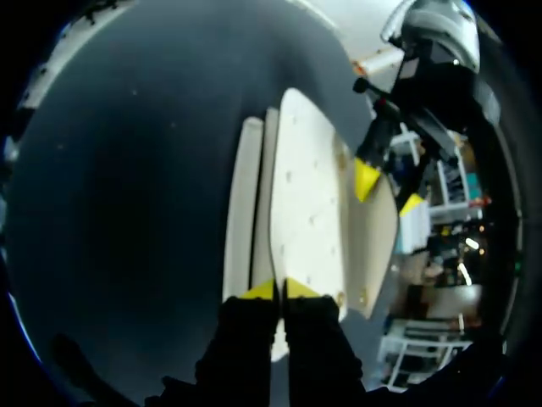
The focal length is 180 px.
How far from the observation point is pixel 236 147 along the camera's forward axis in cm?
15.8

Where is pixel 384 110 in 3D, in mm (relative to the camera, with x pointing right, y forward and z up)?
(98, 130, 95)

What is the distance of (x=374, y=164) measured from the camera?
148mm

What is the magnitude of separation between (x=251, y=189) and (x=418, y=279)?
161.95 inches

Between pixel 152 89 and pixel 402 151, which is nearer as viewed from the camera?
pixel 152 89

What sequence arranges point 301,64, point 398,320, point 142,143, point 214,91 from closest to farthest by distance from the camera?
point 142,143 < point 214,91 < point 301,64 < point 398,320

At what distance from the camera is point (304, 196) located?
134mm

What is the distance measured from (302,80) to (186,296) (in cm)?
33.8

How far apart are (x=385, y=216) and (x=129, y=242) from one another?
8.46 inches

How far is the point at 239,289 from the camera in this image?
0.130 meters

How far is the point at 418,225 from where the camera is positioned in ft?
4.152

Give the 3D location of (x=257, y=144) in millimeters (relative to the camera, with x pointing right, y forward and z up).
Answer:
(-21, 157, 61)

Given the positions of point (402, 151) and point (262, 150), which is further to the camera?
point (402, 151)

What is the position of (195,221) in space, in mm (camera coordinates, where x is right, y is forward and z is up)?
(-64, 127, -8)

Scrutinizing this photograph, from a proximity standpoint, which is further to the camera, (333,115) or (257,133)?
(333,115)

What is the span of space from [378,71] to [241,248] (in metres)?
3.724

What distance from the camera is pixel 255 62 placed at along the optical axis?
0.185 meters

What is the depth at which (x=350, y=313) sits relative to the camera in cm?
25.4

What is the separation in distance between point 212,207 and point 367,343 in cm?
44.5

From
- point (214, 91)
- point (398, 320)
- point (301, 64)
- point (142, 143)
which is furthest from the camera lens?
point (398, 320)

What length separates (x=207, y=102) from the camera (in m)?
0.140

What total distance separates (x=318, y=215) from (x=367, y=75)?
3.446 metres

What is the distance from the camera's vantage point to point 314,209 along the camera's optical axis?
142 mm
